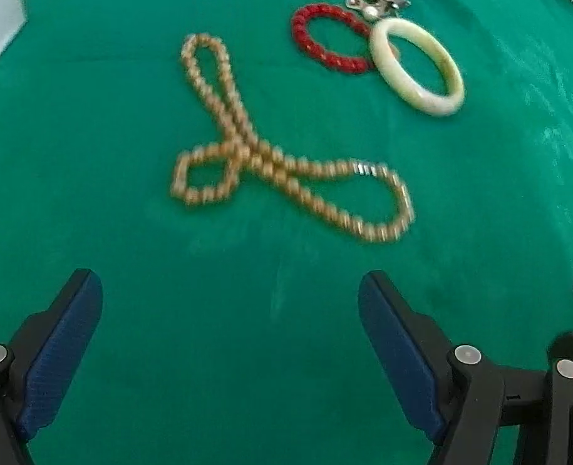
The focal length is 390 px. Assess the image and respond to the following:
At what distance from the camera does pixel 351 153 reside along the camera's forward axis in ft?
0.635

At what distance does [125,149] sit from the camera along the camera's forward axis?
0.160 metres

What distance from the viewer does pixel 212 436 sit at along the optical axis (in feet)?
0.420

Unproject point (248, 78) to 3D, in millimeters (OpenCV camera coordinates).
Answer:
(-19, -81, 194)

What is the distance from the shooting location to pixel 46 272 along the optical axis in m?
0.131

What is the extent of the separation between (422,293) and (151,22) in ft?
0.681

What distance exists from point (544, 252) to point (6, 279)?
0.945 ft

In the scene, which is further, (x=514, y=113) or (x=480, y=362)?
(x=514, y=113)

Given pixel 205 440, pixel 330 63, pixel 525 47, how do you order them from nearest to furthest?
pixel 205 440, pixel 330 63, pixel 525 47

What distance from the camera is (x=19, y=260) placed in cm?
12.8

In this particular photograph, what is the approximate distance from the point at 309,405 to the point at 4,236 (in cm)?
14.1

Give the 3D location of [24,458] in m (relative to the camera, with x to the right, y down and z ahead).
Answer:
(-0.041, 0.041, 0.046)

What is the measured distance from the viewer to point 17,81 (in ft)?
0.501

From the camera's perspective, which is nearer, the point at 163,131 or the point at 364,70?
the point at 163,131

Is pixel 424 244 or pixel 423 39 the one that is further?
pixel 423 39

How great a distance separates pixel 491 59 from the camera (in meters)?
0.268

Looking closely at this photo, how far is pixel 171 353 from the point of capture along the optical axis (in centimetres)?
13.6

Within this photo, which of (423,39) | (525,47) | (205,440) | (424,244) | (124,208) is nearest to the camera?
(205,440)

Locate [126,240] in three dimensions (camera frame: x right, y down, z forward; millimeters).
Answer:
(-63, 4, 146)

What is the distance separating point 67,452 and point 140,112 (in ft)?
0.503

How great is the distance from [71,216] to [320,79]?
0.496 feet

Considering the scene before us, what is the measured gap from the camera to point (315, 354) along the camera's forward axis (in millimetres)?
151

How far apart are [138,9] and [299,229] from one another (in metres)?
0.163
